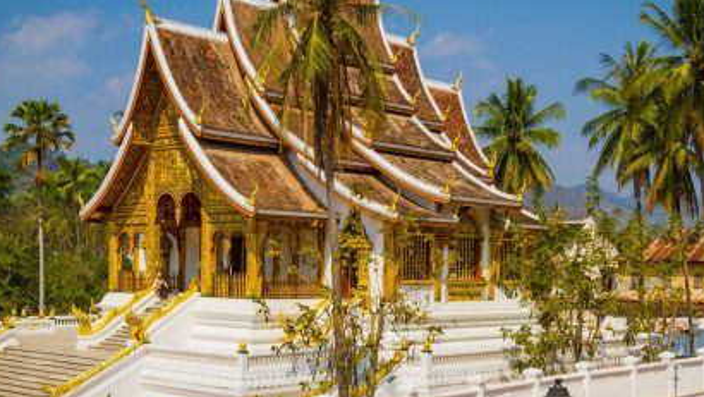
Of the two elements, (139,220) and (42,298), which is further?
(42,298)

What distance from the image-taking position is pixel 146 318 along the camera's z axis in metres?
24.0

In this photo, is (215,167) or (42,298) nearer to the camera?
(215,167)

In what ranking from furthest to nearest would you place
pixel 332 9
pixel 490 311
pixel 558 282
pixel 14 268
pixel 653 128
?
pixel 653 128 > pixel 490 311 > pixel 558 282 > pixel 332 9 > pixel 14 268

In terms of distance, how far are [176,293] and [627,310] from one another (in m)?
11.9

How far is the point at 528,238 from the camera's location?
24.8 meters

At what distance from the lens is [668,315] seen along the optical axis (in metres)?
26.4

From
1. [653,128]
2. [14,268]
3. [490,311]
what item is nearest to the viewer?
[14,268]

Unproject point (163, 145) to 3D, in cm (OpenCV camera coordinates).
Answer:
(-479, -136, 2669)

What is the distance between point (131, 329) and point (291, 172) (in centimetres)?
575

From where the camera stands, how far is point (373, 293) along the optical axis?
24.4m

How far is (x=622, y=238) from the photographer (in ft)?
79.4

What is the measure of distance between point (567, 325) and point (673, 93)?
8.59 metres

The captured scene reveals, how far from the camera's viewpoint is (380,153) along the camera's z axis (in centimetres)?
2711

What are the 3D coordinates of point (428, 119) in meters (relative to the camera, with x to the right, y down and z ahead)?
(2.28, -2.36, 30.79)

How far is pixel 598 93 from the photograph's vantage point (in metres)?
35.4

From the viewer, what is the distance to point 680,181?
1343 inches

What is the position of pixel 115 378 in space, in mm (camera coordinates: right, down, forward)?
(-4807, 3678, 21487)

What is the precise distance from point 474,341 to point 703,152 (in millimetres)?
8735

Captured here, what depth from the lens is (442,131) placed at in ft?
102

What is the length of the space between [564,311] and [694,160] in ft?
38.6

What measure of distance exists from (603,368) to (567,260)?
2.54 metres

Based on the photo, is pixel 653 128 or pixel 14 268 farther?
pixel 653 128
